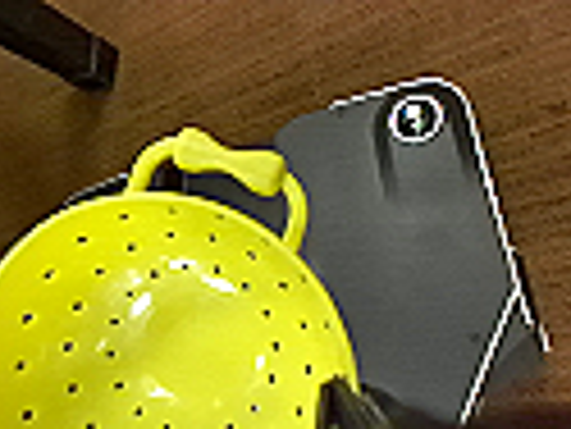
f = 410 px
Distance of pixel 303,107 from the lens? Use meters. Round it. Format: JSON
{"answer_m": 0.76}

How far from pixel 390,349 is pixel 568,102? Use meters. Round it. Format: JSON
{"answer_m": 0.47}

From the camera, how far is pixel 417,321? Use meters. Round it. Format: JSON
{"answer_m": 0.40}

